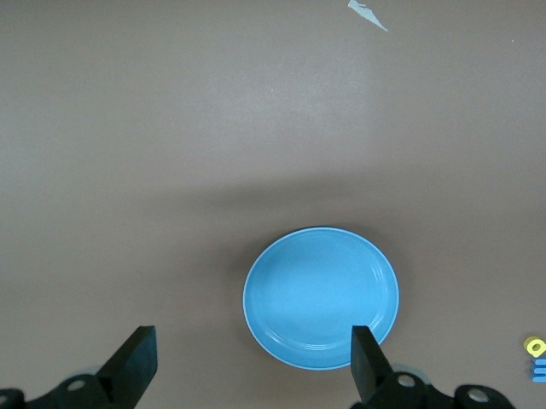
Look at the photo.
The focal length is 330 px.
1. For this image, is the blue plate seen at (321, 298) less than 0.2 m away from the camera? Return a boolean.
False
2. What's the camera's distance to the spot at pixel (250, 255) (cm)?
Roughly 43.2 cm.
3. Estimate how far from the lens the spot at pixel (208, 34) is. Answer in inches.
Roughly 15.0 in.
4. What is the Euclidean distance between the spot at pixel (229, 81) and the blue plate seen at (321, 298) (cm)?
My estimate is 29.7 cm.
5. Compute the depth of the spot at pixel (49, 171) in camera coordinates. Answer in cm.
Roughly 41.3 cm.
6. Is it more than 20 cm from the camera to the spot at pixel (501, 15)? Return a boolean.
True
